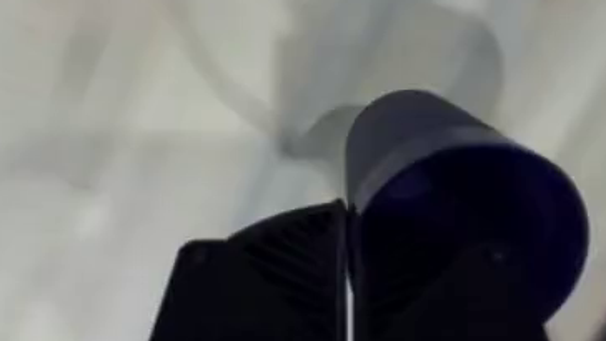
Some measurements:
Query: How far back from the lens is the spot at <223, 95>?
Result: About 13.5 in.
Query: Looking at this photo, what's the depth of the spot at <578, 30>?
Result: About 13.2 in.
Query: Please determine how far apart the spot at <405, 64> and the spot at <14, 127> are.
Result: About 8.7 in.
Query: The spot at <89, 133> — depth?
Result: About 13.7 in.
